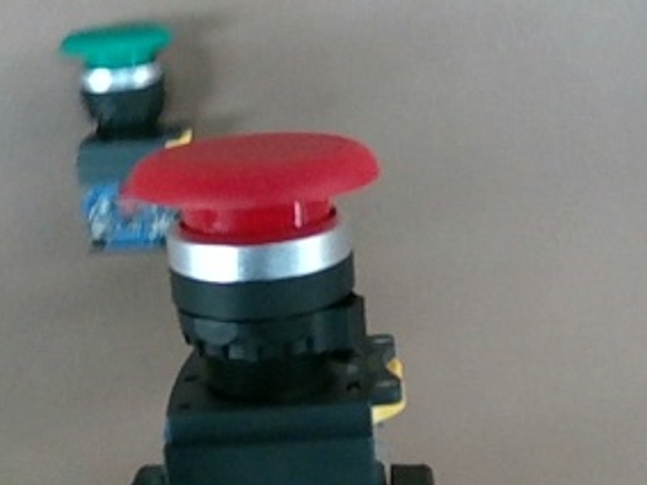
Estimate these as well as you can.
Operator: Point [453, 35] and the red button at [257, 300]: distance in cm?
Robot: 20.7cm.
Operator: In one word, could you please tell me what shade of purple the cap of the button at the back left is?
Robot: Green
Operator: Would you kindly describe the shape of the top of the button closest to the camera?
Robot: It is a wide, round mushroom shape with a gently domed top.
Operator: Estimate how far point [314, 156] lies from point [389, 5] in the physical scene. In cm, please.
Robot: 19.1cm.
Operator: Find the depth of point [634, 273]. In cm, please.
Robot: 33.8cm.
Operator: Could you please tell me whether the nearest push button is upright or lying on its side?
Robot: Upright
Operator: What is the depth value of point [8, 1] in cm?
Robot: 32.6cm.
